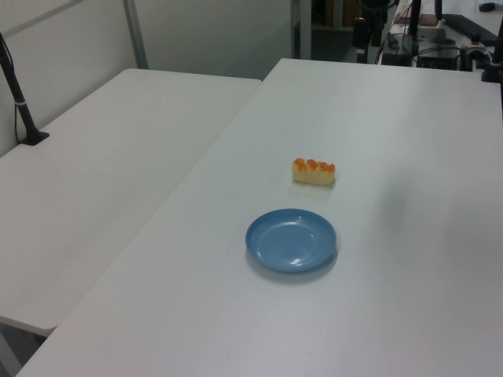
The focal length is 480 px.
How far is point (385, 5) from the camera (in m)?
0.982
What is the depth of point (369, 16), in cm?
99.0
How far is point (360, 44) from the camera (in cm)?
100.1
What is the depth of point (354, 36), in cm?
99.6
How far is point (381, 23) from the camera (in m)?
1.053
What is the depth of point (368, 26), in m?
1.007
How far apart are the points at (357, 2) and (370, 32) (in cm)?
6.7
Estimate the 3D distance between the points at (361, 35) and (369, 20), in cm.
3.8
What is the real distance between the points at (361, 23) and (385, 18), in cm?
13.5
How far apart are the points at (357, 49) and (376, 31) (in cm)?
10.0
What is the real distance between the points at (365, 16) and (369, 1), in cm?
3.0
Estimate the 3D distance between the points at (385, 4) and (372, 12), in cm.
2.9
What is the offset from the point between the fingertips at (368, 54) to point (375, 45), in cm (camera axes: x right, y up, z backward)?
2.1, 2.9, -2.6
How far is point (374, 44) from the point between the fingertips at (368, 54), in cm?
4.4
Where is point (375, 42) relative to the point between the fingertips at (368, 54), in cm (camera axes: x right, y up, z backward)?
2.0, 3.3, -2.2
